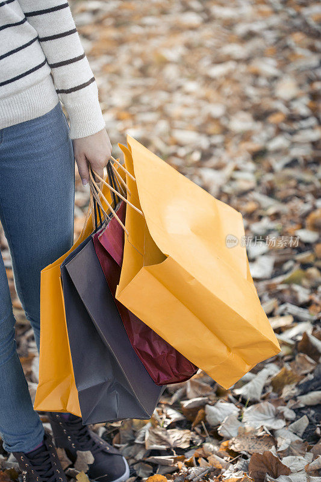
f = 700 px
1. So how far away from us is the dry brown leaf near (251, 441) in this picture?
Approx. 1.65 m.
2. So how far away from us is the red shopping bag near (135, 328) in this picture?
Approx. 1.41 m.
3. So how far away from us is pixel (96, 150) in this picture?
Approx. 1.41 m.
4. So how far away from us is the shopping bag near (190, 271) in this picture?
Approx. 1.31 m.
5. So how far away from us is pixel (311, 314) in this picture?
Approx. 2.05 m.
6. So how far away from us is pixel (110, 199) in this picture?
Approx. 1.52 m.
